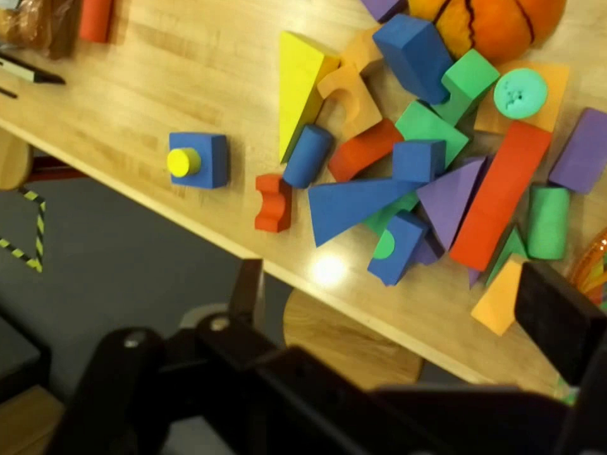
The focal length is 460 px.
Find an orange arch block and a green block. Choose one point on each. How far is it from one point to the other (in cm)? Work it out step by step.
Orange arch block: at (273, 218), depth ≈ 63.5 cm
Green block: at (470, 78), depth ≈ 43.0 cm
Difference across the image ≈ 23.5 cm
Depth difference = 63.5 − 43.0 = 20.5 cm
Total distance = √(difference across the image² + depth difference²) = √(23.5² + 20.5²) = 31.2 cm
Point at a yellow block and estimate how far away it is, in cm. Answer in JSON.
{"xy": [310, 62], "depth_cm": 55.0}
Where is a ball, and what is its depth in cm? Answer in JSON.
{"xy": [492, 26], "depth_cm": 41.0}
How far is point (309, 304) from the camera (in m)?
1.072
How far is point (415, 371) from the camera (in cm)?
98.8
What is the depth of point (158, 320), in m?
2.393
